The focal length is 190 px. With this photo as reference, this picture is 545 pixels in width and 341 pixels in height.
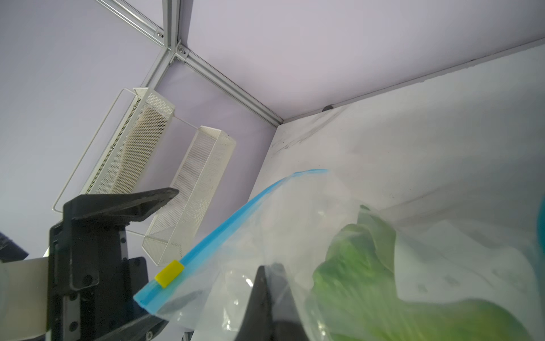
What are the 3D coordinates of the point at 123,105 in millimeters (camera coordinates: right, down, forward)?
(-385, -150, 504)

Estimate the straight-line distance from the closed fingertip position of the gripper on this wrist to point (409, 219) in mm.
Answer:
221

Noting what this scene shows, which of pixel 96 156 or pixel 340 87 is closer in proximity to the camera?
pixel 340 87

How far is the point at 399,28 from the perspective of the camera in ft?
0.896

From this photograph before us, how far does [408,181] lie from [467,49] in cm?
18.7

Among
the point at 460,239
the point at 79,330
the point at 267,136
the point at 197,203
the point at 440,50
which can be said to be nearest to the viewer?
the point at 79,330

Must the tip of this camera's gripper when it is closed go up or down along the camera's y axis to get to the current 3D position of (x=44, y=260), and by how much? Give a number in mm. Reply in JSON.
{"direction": "down", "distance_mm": 20}

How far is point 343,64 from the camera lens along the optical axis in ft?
1.212

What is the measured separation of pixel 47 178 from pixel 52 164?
0.104ft

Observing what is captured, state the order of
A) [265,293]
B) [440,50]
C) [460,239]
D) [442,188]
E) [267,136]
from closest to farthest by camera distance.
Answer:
1. [265,293]
2. [460,239]
3. [442,188]
4. [440,50]
5. [267,136]

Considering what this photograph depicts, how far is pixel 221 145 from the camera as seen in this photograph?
48.4cm

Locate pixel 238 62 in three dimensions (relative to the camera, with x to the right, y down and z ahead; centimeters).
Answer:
(-8.2, -26.1, 51.3)

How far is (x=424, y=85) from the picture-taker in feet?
0.949

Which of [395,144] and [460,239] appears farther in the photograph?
[395,144]

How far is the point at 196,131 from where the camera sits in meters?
0.589

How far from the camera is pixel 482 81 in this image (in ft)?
0.753

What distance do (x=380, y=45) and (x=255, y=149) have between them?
0.461 metres

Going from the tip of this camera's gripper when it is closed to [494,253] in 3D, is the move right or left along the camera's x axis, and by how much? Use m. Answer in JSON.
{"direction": "right", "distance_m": 0.200}

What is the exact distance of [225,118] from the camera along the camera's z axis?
0.639 m

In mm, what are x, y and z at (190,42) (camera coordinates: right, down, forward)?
(-218, -319, 524)

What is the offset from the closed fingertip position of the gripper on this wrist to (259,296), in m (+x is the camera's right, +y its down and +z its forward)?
(-0.005, -0.005, -0.023)

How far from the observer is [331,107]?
0.487m

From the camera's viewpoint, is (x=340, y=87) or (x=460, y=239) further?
(x=340, y=87)

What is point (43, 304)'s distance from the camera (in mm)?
143

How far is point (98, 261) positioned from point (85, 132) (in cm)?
46.4

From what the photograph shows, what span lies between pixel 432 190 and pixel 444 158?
0.040 m

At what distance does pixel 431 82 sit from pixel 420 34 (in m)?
0.064
